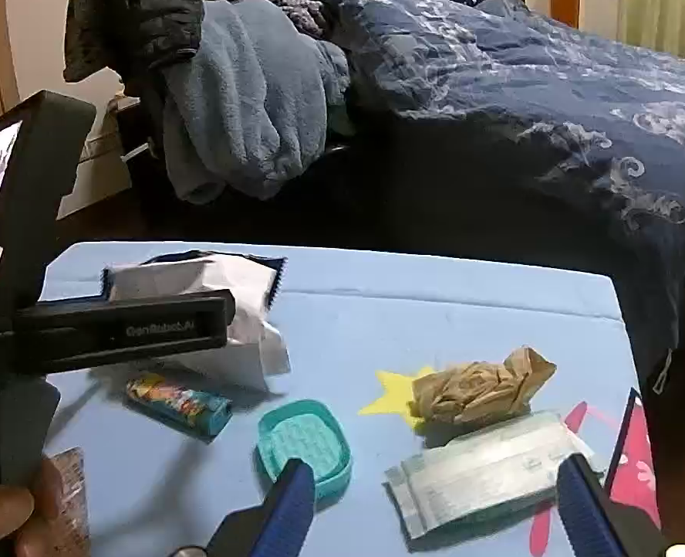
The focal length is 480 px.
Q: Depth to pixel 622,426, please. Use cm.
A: Maybe 20.5 cm.
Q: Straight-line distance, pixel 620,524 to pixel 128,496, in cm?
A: Best guess: 22.9 cm.
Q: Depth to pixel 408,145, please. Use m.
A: Looks like 0.764 m.
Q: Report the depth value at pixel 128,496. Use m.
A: Looks like 0.212 m.
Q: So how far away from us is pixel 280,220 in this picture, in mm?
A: Roughly 947 mm.
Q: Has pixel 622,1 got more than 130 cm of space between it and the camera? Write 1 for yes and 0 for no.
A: 1
